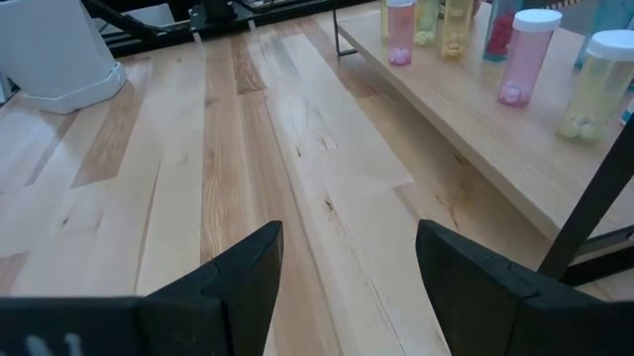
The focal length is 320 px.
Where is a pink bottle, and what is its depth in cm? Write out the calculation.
Pixel: (394, 16)
Endpoints: (388, 33), (413, 33)
Apparent size = 413 - 388 = 25 px
Actual size: about 2.3 cm
Depth = focal length * actual size / apparent size = 320 * 2.3 / 25 = 29.4 cm
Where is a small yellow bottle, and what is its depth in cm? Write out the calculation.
Pixel: (461, 25)
Endpoints: (442, 27), (469, 31)
Apparent size = sqrt((469 - 442)^2 + (31 - 27)^2) = 27 px
Actual size: about 2.4 cm
Depth = focal length * actual size / apparent size = 320 * 2.4 / 27 = 28.4 cm
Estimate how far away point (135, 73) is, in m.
0.540
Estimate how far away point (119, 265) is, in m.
0.236
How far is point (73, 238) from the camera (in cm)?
26.4
